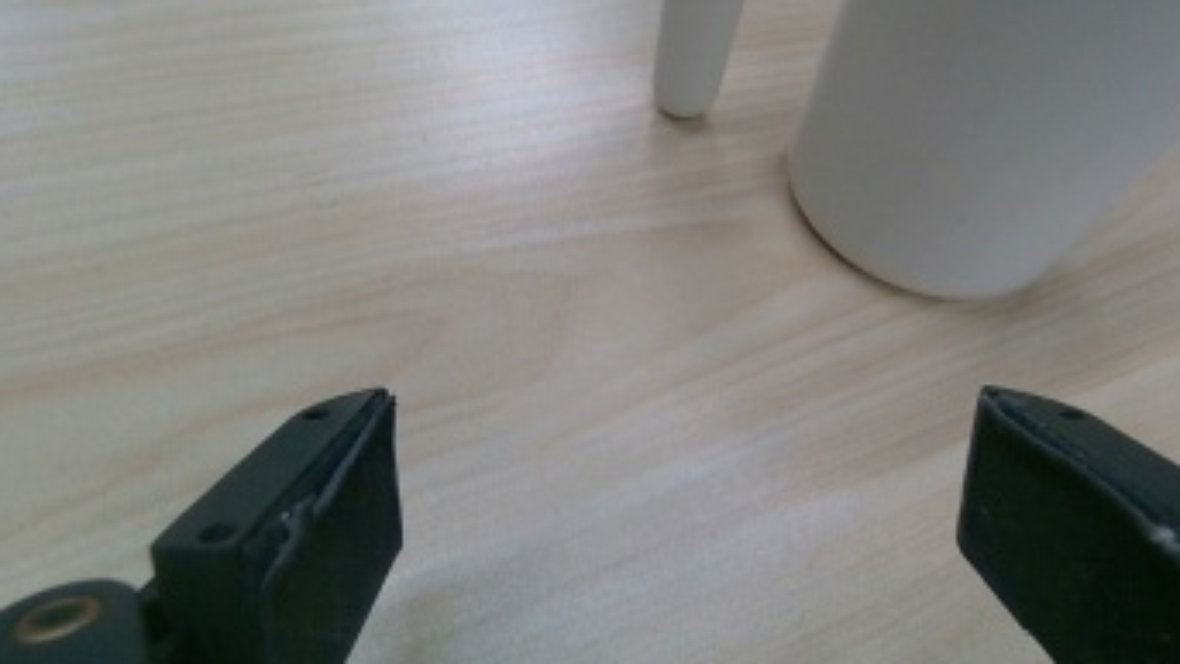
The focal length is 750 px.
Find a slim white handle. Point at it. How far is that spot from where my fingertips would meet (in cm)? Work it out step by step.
Where the fingertips would meet: at (669, 431), depth: about 11.4 cm
Slim white handle: at (700, 36), depth: about 17.6 cm
Ahead = object depth - fingertip depth = 17.6 - 11.4 = 6.2 cm
Right of the fingertips: about 1.3 cm
Down from the fingertips: about -8.9 cm
Total distance = sqrt(ahead^2 + right^2 + down^2) = sqrt(6.2^2 + 1.3^2 + (-8.9)^2) = 10.9 cm
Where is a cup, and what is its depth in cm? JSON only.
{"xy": [1020, 115], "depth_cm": 13.0}
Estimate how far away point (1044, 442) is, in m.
0.081
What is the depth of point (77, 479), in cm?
13.0
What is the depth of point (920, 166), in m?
0.148
